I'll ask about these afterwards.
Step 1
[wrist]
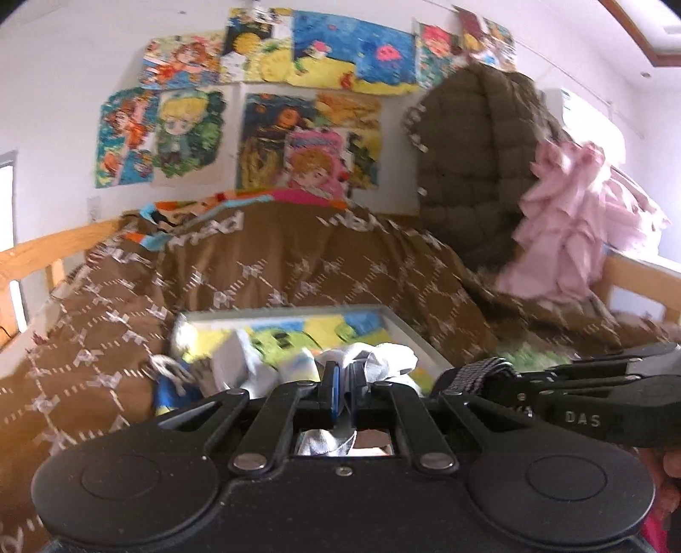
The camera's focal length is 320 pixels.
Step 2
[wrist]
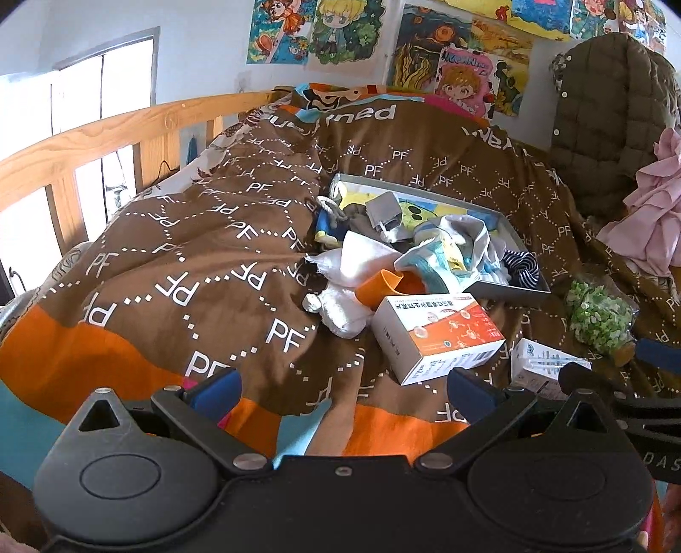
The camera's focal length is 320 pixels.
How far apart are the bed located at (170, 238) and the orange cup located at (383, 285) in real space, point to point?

220 millimetres

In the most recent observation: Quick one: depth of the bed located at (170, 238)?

It's roughly 279 millimetres from the lens.

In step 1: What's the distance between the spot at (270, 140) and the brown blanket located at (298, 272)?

The distance is about 658 millimetres.

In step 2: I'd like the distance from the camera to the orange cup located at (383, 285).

Depth: 316 millimetres.

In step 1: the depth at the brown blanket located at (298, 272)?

I'd say 591 millimetres.

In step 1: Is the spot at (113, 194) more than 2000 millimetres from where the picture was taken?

no

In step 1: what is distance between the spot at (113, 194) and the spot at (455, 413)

About 1232 millimetres, straight-line.

